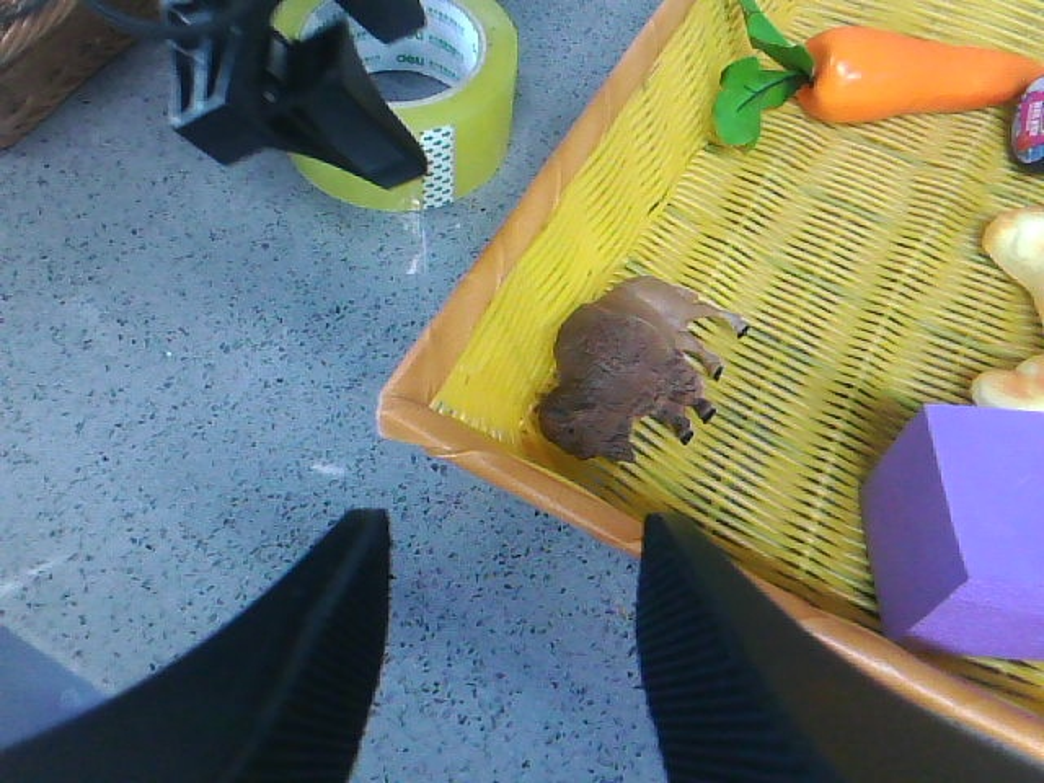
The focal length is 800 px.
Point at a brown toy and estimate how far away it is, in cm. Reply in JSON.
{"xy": [622, 346], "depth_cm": 28.1}
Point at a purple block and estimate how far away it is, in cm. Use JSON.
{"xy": [955, 493], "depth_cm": 23.6}
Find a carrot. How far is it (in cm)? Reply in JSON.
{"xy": [853, 74], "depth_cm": 36.9}
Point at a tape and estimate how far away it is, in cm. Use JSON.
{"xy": [465, 48], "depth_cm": 37.9}
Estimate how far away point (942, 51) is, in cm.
38.3
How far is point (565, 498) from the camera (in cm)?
21.5
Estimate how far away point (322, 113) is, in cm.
23.5
